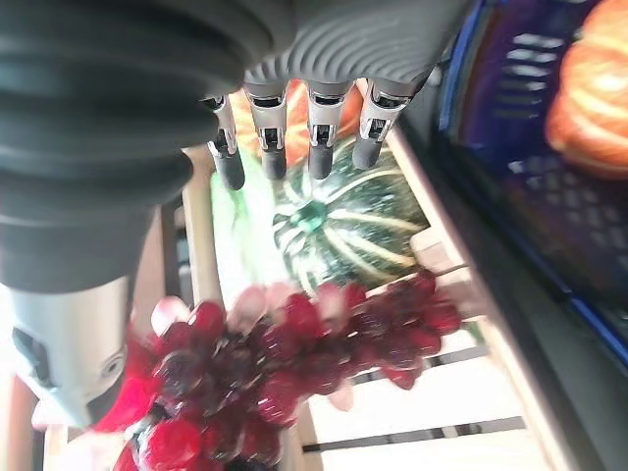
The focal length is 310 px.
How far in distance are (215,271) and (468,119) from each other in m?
0.39

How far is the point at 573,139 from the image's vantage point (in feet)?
0.91

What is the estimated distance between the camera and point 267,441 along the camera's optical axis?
0.16 m

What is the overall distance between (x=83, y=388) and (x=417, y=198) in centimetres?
29.0

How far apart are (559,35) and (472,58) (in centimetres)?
8.3

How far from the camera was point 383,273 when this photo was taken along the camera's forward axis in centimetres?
31.8

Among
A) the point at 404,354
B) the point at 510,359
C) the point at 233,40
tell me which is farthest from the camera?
the point at 510,359

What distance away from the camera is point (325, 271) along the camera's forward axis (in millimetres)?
351

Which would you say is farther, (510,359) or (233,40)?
(510,359)

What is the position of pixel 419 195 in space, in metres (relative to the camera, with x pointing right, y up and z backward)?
(0.115, 0.051, -0.294)

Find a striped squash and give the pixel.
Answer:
[334, 221]

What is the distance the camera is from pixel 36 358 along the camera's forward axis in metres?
0.06

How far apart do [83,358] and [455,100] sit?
385 millimetres

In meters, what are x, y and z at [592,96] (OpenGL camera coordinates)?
(0.240, 0.125, -0.249)

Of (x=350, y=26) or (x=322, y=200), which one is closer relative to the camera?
(x=350, y=26)

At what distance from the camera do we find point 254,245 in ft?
1.52

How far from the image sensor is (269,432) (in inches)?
6.32

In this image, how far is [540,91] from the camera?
332 millimetres
